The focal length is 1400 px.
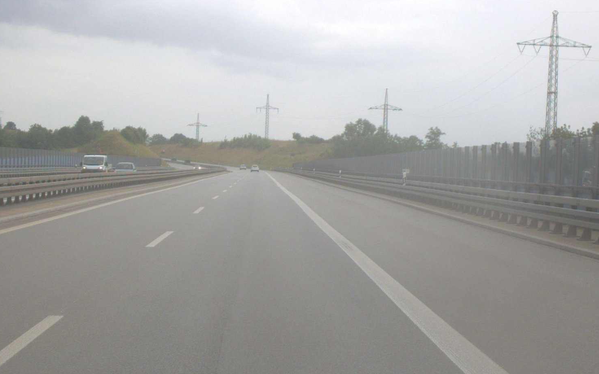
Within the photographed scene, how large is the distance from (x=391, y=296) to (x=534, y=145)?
26927 millimetres

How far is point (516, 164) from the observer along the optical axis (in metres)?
44.0

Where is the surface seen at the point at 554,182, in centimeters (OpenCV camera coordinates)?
(691, -12, 3790)

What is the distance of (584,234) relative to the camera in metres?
28.9

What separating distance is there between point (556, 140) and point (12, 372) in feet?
96.8

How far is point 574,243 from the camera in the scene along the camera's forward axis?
26.4 m

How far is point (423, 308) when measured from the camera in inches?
576

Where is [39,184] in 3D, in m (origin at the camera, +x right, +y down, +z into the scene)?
(-7.99, -0.08, 42.70)

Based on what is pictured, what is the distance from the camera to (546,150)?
39948 millimetres

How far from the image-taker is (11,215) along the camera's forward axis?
112 feet

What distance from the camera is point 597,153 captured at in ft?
110

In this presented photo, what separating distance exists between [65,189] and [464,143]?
16.0 m

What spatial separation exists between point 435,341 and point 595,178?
22593 mm

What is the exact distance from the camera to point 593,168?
34.0m

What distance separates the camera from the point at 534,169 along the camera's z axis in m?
42.1

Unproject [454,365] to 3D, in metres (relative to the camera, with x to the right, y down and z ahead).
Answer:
(1.17, 1.34, 10.58)
